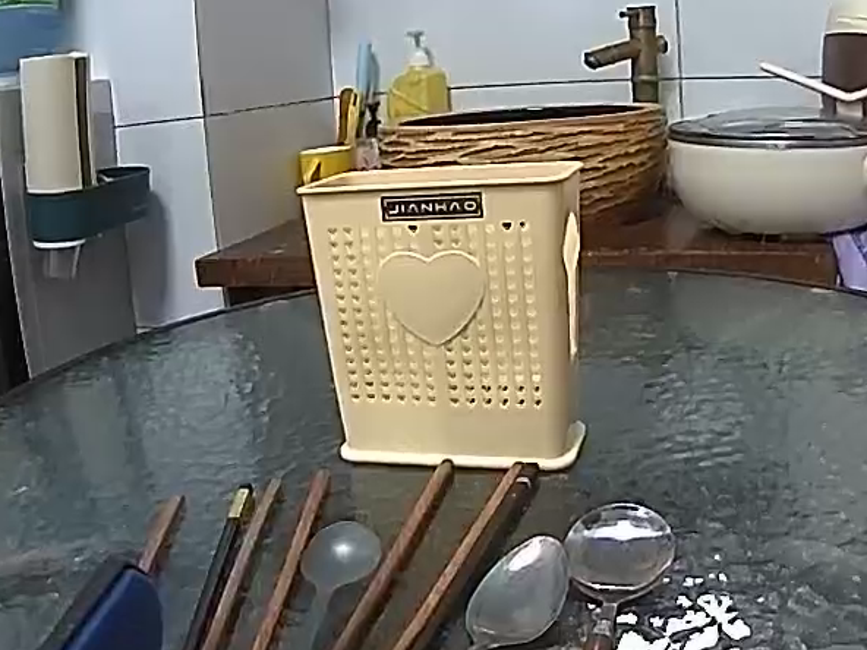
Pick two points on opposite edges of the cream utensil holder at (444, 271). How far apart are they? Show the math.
Physical span: about 13.5 cm
Edges: (324, 318), (576, 315)
Span in pixels = sqrt((576 - 324)^2 + (318 - 315)^2) = 252 px
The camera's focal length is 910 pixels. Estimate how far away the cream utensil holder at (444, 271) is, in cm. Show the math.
Depth = focal length * physical span / span in pixels = 910 * 13.5 / 252 = 48.8 cm
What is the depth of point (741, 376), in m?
0.594
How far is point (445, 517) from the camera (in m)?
0.434
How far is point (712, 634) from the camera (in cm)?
32.5
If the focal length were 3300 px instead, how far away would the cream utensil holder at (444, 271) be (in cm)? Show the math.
Depth = focal length * physical span / span in pixels = 3300 * 13.5 / 252 = 176.8 cm
